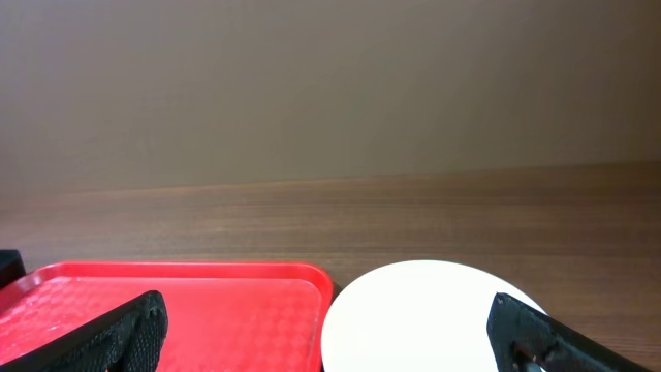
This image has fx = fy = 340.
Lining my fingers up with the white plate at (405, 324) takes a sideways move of 7.1 centimetres to the right.
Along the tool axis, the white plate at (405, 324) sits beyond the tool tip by 15.5 centimetres.
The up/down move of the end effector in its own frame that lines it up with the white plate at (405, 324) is 17.4 centimetres down.
